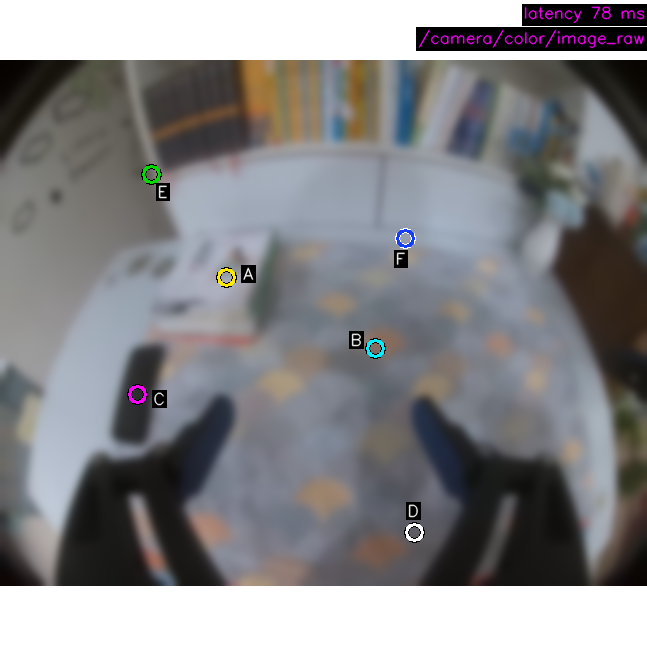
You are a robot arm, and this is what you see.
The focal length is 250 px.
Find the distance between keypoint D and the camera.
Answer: 18.6 cm
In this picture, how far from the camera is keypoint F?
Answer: 48.4 cm
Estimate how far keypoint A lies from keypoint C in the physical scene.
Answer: 22.3 cm
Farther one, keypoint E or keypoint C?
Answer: keypoint E
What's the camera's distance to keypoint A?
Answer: 34.7 cm
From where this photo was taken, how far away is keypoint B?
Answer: 32.3 cm
